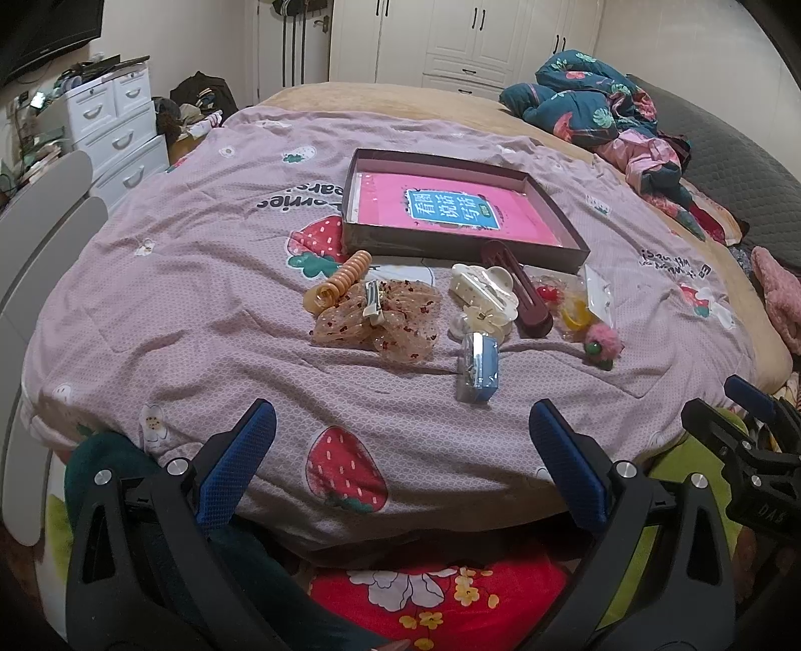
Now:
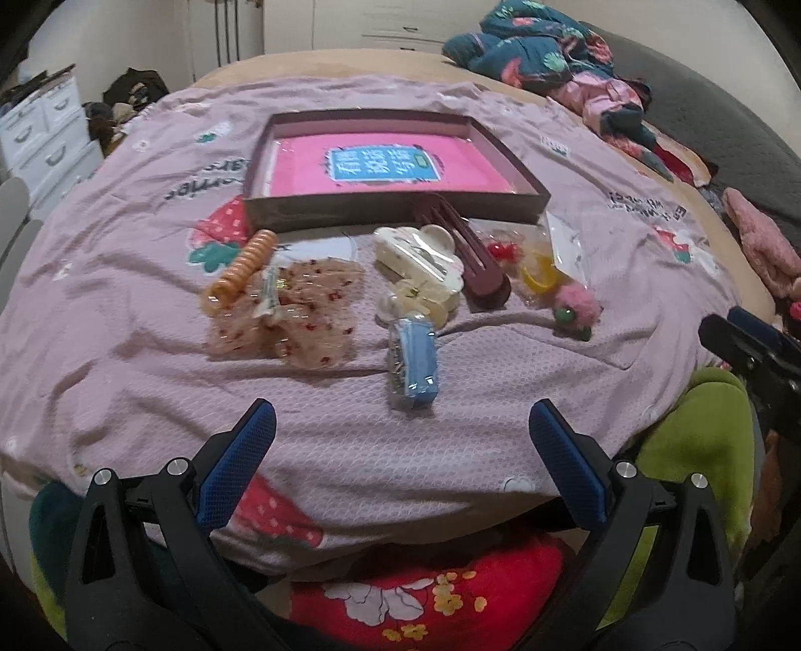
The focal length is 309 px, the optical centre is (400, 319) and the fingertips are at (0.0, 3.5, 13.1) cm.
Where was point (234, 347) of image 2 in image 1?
[337, 338]
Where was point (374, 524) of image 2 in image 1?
[433, 490]
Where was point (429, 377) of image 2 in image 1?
[491, 376]
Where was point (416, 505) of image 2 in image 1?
[468, 479]
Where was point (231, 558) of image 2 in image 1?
[278, 527]
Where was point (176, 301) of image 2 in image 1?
[279, 295]
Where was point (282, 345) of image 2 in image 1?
[380, 341]
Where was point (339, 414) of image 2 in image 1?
[421, 398]
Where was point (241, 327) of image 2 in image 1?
[347, 323]
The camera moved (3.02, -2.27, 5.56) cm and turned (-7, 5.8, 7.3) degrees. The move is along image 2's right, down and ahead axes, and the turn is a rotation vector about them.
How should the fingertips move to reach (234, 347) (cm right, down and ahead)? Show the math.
In image 1: (337, 338)
Lens distortion: too large to triangulate
Depth ≈ 16.2 cm
Right of the camera ≈ -9.8 cm
Down from the camera ≈ 1.7 cm
From the fingertips = (right, down, depth) - fingertips = (-9.8, 1.7, 16.2) - (0.0, 3.5, 13.1) = (-9.8, -1.8, 3.1) cm
Between the fingers? no
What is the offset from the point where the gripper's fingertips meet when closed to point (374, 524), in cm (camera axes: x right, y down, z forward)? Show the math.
In image 1: (433, 490)
Lens distortion: too large to triangulate
Depth ≈ 14.0 cm
Right of the camera ≈ -1.4 cm
Down from the camera ≈ 11.1 cm
From the fingertips = (right, down, depth) - fingertips = (-1.4, 11.1, 14.0) - (0.0, 3.5, 13.1) = (-1.4, 7.6, 0.9) cm
Between the fingers? no
